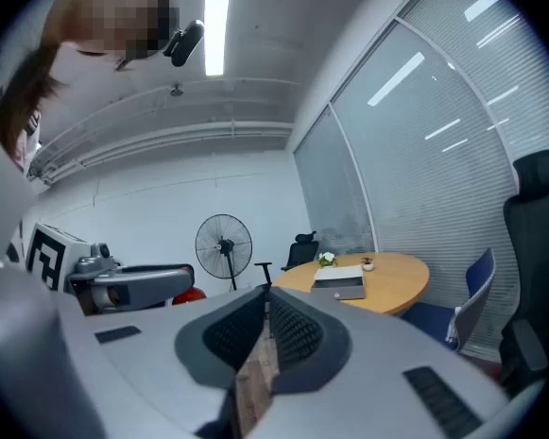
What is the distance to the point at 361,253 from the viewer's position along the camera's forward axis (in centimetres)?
122.7

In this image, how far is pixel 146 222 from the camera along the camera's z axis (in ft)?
6.084

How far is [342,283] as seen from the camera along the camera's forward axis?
2.113 ft

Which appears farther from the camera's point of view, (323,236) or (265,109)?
(265,109)

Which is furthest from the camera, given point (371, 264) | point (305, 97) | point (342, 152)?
point (305, 97)

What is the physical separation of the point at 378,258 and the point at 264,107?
3135 millimetres

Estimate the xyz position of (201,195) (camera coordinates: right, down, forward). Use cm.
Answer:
(-117.3, -38.0, 212.9)

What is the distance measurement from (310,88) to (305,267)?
2.237 metres

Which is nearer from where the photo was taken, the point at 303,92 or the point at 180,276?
the point at 180,276

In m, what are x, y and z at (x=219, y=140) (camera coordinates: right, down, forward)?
(-1.026, -1.494, 2.366)

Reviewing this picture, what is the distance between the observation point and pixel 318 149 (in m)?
1.703

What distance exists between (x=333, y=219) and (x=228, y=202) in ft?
5.173

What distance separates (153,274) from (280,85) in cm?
311.6

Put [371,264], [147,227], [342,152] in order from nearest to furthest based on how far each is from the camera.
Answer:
[371,264] → [342,152] → [147,227]

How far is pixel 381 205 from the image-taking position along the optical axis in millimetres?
1046

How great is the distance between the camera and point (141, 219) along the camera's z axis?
1833 millimetres

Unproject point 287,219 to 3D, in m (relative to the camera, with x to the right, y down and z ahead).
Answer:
(0.220, 0.001, 2.349)

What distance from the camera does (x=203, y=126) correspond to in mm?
1722

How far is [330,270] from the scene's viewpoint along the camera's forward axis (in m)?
0.779

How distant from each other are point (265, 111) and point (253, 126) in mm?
845

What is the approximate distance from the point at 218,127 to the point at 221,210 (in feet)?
4.171

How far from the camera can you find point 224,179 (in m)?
2.251

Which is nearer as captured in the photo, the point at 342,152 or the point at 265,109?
the point at 342,152
